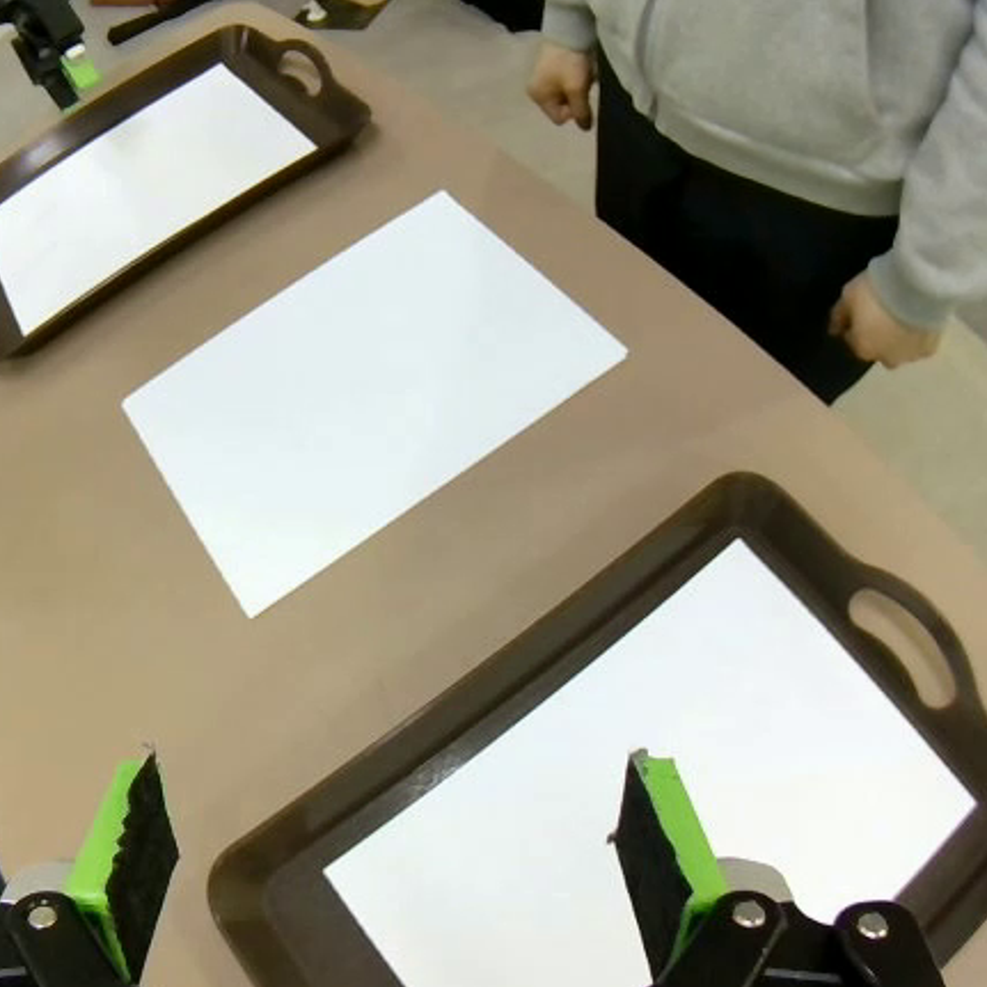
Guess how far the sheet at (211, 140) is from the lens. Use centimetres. The camera is 70.0 cm from the sheet at (211, 140).
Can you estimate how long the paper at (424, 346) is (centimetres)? Maybe 29.4 cm.
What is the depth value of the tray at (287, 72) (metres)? The camera is 0.730 m from the tray at (287, 72).
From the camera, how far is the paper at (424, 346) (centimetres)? It's 55.4 cm away.
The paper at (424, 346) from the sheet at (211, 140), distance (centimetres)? About 33.8 cm apart.
